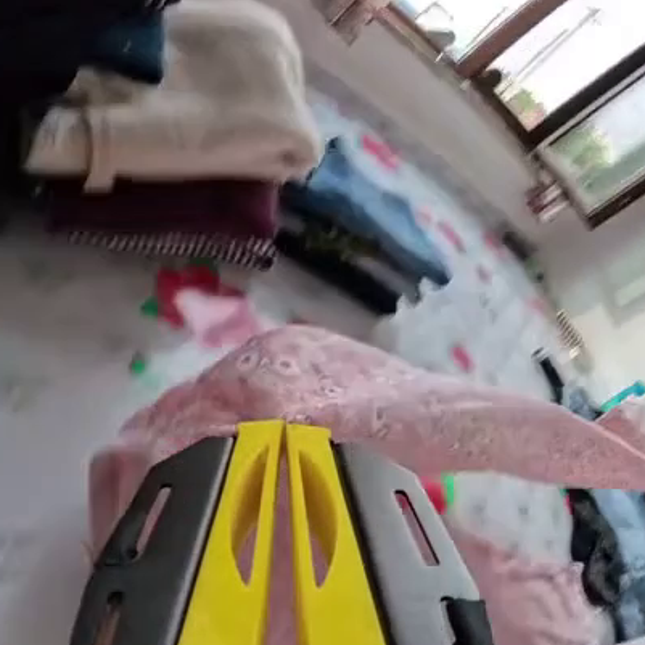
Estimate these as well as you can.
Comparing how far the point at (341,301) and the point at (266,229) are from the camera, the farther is the point at (341,301).
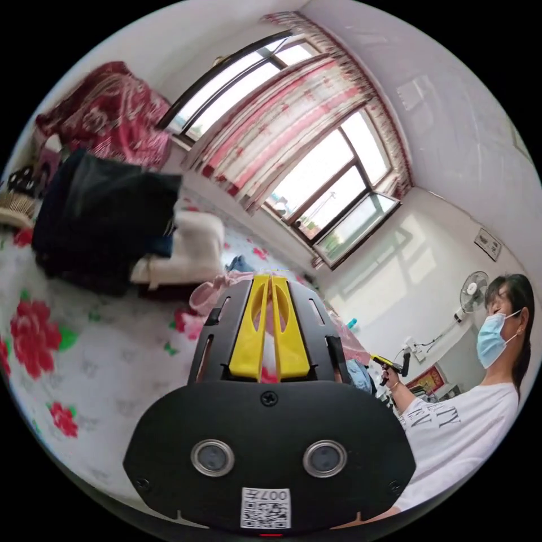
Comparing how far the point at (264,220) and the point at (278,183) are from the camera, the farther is the point at (264,220).
